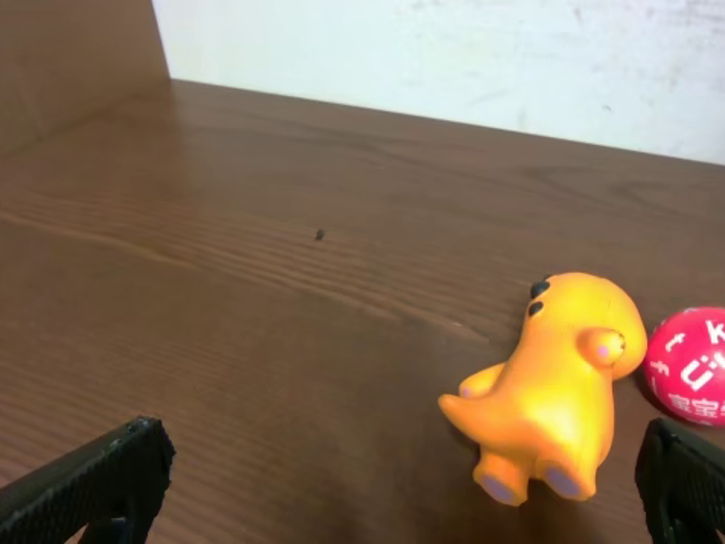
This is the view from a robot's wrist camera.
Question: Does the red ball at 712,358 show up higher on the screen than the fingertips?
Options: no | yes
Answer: yes

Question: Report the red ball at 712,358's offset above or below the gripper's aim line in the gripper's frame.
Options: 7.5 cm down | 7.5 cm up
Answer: 7.5 cm down

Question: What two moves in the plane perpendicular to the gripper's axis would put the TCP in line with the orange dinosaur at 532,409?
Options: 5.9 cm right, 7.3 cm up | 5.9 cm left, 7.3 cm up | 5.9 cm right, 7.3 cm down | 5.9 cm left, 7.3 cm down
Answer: 5.9 cm right, 7.3 cm down

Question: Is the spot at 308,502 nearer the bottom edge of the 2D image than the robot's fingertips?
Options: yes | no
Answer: yes

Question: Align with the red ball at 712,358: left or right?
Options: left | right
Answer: right

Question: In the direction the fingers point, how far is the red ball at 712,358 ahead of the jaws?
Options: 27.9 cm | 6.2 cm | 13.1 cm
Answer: 13.1 cm

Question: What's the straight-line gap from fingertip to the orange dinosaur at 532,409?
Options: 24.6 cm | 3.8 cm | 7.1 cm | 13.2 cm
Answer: 13.2 cm

